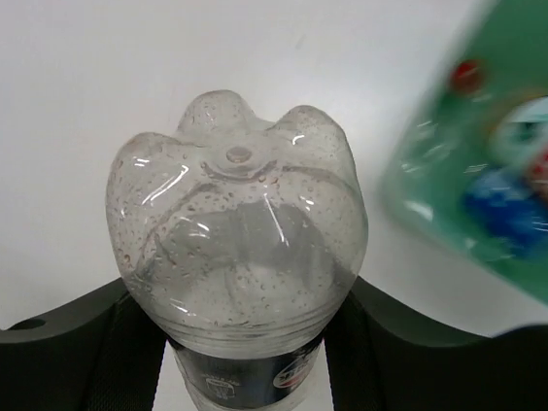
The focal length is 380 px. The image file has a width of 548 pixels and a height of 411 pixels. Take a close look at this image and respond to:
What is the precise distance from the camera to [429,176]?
0.444 meters

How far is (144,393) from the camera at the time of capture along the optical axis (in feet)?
0.338

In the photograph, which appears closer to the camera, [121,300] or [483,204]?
[121,300]

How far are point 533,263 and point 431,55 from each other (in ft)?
0.880

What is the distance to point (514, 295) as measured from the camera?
436mm

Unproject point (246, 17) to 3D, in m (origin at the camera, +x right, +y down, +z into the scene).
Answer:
(-0.037, -0.247, 0.501)

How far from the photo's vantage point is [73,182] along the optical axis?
538mm

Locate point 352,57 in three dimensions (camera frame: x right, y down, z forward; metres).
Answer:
(0.097, -0.183, 0.476)

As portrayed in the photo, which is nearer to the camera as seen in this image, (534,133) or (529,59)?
(534,133)

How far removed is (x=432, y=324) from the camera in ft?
0.261

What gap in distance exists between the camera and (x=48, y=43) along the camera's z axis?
21.76 inches

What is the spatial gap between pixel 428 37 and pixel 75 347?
0.507 meters

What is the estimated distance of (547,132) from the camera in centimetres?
28.7

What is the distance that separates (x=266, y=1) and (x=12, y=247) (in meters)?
0.508

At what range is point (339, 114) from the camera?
476 mm

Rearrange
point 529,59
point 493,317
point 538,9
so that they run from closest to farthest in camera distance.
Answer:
point 538,9 < point 529,59 < point 493,317

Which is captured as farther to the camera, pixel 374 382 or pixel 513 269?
pixel 513 269

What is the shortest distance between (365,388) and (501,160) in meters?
0.313

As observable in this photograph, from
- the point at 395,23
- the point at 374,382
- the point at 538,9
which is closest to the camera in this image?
the point at 374,382

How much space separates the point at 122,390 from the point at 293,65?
461mm

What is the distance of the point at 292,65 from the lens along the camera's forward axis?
488 millimetres

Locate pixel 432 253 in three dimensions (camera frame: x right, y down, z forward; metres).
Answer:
(0.188, 0.056, 0.453)

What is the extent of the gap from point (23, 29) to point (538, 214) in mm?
695
